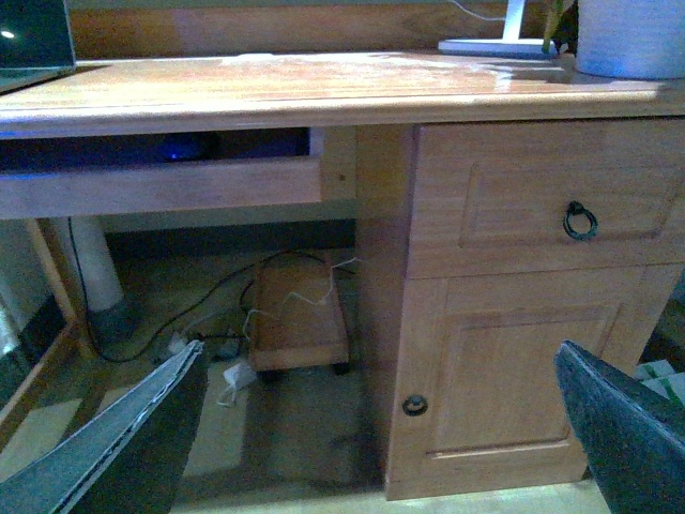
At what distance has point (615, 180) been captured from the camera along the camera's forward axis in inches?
19.31

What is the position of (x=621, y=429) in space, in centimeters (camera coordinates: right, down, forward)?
(5.3, 3.2, 8.0)

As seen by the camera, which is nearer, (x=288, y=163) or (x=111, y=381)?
(x=288, y=163)

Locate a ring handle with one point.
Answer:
(579, 220)

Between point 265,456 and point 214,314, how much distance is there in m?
0.54

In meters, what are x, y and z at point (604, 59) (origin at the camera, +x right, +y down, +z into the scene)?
(0.310, -0.240, 0.501)

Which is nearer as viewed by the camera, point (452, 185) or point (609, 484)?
point (609, 484)

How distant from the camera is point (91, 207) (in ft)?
1.43

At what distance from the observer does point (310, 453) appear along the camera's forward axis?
90.9cm

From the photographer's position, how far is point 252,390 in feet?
3.48

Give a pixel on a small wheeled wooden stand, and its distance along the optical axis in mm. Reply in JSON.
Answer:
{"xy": [300, 315], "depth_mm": 1162}

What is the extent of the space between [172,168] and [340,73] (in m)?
0.27

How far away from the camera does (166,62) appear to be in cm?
72.1

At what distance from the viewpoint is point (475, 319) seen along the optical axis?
0.59m

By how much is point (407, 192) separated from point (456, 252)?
0.322 feet

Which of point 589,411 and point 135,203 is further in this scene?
point 135,203

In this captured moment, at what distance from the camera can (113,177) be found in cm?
42.4

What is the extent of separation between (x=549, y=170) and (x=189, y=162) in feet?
1.27

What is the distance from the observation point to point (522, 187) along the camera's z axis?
48.3 centimetres
